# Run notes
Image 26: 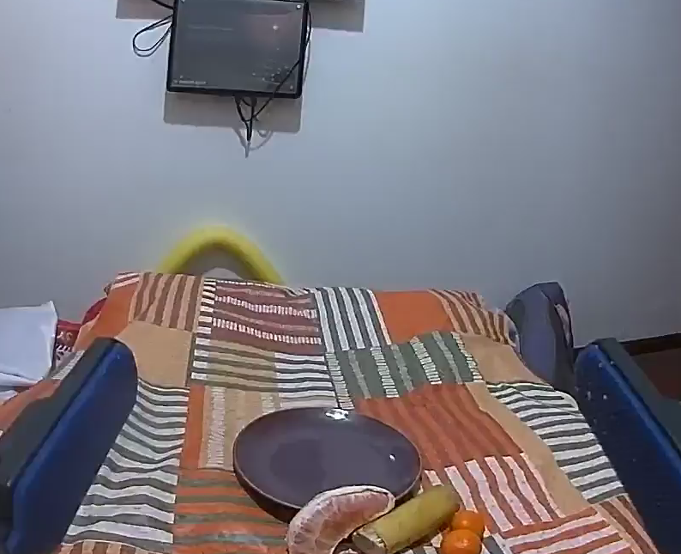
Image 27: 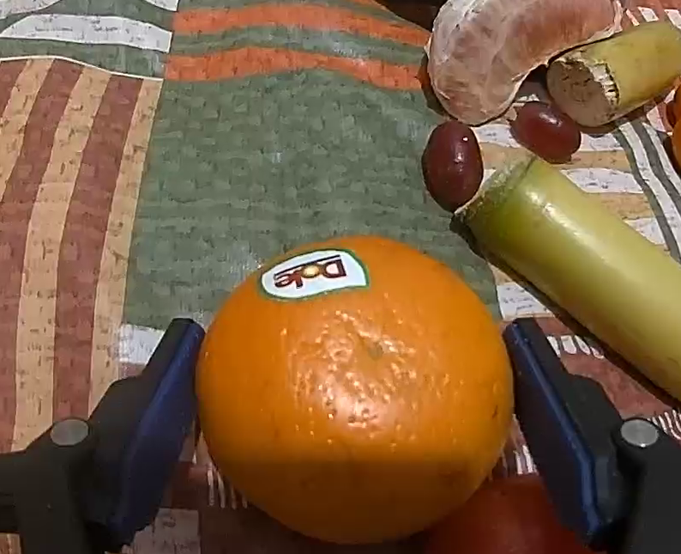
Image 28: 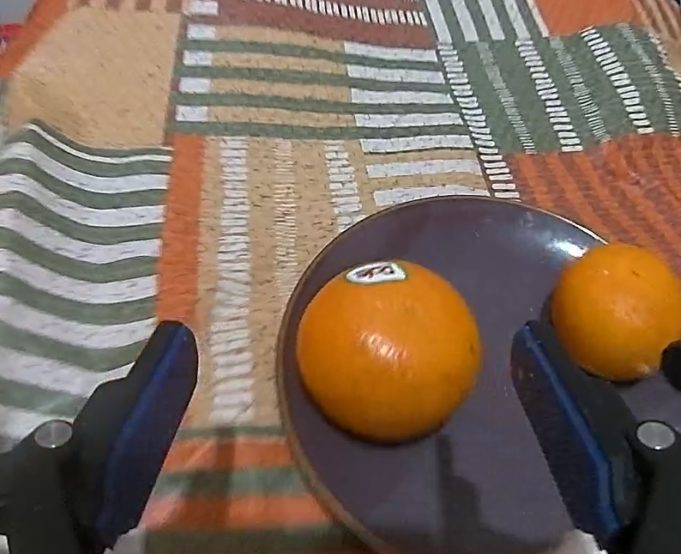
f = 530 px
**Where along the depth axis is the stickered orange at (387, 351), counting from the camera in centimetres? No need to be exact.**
17cm, roughly.

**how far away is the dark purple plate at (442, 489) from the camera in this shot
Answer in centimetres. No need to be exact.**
It's 19cm away.

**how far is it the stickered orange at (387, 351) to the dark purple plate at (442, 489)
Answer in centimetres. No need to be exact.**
roughly 7cm

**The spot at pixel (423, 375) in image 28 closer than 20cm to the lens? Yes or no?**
Yes.

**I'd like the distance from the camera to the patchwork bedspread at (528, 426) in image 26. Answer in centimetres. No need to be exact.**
The patchwork bedspread at (528, 426) in image 26 sits about 63cm away.

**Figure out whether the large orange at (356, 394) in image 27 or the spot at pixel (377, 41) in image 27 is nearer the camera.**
The large orange at (356, 394) in image 27.

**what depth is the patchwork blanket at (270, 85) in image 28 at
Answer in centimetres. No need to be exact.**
It's roughly 33cm from the lens.

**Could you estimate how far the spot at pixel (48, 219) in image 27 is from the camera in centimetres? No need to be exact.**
Depth: 13cm.

